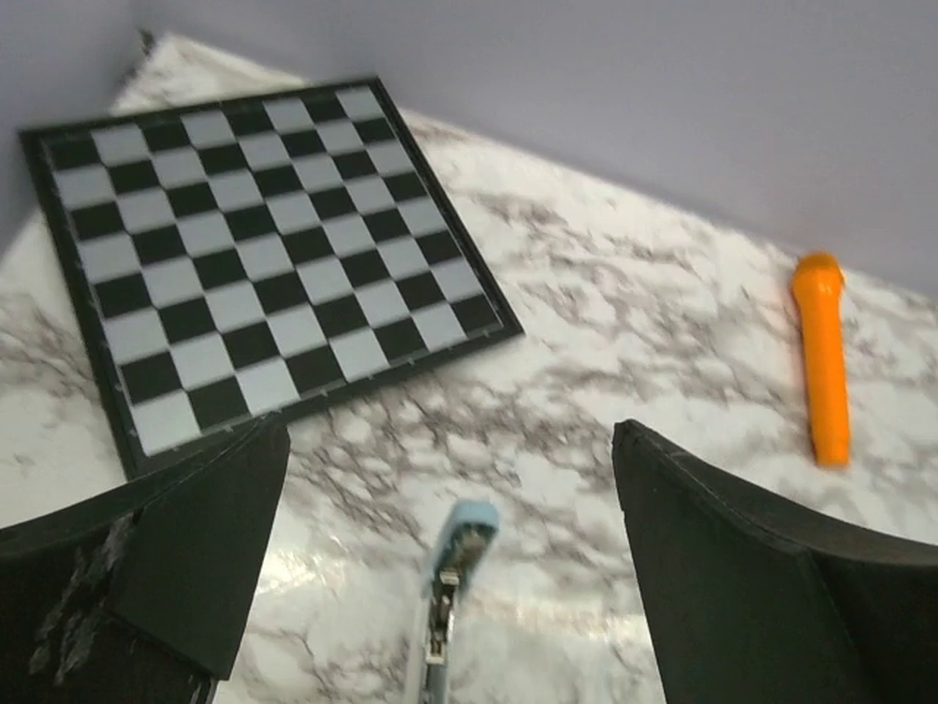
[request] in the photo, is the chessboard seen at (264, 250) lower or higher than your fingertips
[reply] Higher.
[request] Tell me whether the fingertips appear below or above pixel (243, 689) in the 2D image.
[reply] Above.
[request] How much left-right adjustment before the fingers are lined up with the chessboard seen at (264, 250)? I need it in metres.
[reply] Left by 0.16 meters.
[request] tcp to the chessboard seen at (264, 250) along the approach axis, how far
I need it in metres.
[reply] 0.29 meters.
